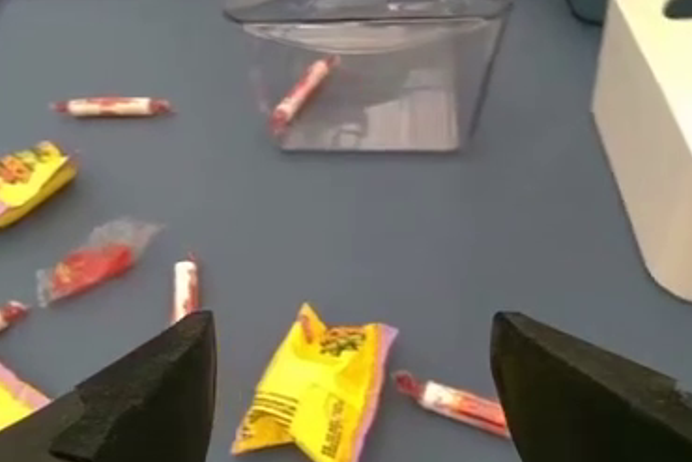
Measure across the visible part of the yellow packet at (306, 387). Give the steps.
Real size ≈ 5.1 cm
Endpoints: (263, 374), (377, 409)
Size in the image = sqrt((377 - 263)^2 + (409 - 374)^2) = 119 px
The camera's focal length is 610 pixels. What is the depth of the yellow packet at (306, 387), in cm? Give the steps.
Distance = focal length * real size / size in the image = 610 * 5.1 / 119 = 26.1 cm
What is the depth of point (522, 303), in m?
0.308
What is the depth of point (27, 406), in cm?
28.5
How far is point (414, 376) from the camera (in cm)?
28.4
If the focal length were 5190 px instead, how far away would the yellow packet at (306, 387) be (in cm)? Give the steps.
Distance = focal length * real size / size in the image = 5190 * 5.1 / 119 = 222.4 cm
